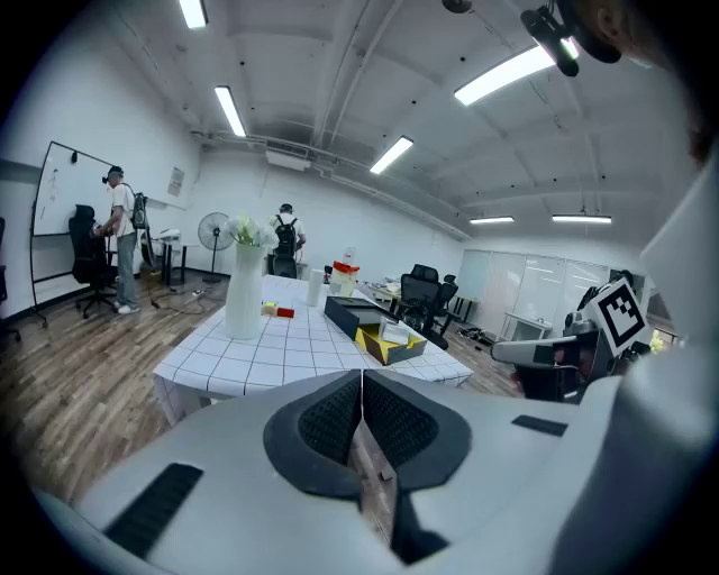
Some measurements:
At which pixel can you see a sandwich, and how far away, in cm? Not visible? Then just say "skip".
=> skip
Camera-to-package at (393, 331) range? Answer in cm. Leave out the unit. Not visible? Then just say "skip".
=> 60
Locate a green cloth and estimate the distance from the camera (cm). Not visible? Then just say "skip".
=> skip
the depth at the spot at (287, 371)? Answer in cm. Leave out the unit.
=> 32
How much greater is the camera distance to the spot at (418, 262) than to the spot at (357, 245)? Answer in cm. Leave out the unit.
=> 64
